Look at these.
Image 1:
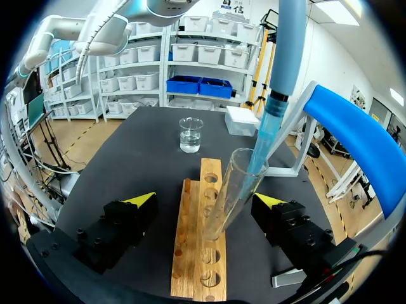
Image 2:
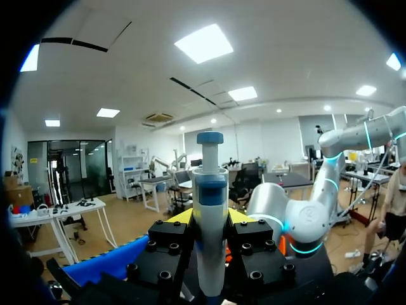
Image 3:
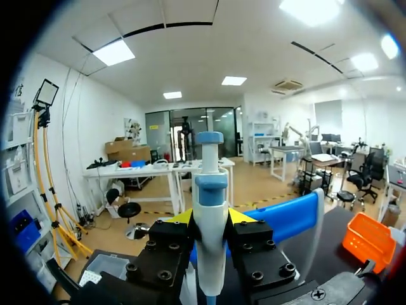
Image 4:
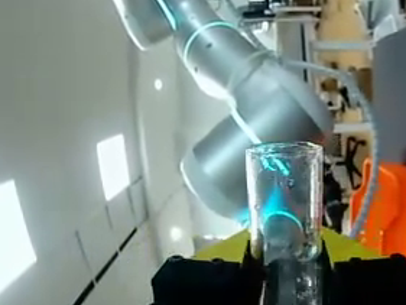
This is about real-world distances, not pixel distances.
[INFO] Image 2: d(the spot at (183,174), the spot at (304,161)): 4404 millimetres.
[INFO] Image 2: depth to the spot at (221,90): 2739 millimetres.
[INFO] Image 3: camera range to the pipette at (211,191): 99 millimetres.
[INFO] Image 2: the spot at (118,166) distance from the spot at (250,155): 4966 millimetres.
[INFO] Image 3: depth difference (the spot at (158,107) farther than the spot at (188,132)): 2258 millimetres.
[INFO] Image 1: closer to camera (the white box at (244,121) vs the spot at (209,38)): The white box at (244,121).
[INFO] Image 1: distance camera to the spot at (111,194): 235 millimetres.
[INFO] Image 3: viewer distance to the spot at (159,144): 5552 millimetres.
